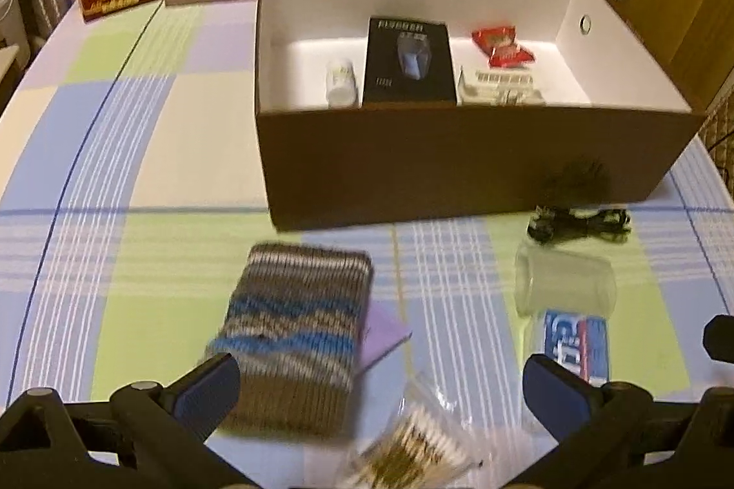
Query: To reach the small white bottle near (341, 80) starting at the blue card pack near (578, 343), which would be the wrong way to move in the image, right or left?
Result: right
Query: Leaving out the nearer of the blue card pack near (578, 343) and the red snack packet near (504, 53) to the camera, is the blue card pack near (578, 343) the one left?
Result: no
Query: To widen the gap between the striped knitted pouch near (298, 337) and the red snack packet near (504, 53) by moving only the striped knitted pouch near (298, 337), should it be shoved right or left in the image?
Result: left
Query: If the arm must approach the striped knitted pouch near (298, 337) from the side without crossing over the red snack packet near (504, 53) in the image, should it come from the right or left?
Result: left
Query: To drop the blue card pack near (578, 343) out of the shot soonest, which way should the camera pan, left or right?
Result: left
